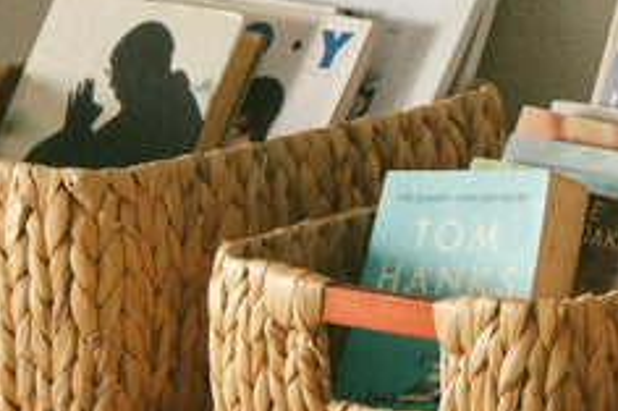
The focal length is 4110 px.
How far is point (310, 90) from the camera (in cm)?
303.4
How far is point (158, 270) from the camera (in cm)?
280.0
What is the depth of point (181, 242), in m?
2.816
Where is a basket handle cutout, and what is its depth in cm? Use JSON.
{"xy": [378, 310], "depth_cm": 262.3}
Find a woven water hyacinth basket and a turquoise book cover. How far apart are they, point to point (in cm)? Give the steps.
Woven water hyacinth basket: at (19, 276), depth ~ 279.1 cm
Turquoise book cover: at (456, 263), depth ~ 271.3 cm
Difference across the image ~ 29.4 cm
Depth difference = 279.1 - 271.3 = 7.8 cm
Straight-line distance = sqrt(difference across the image**2 + depth difference**2) = sqrt(29.4**2 + 7.8**2) = 30.4 cm
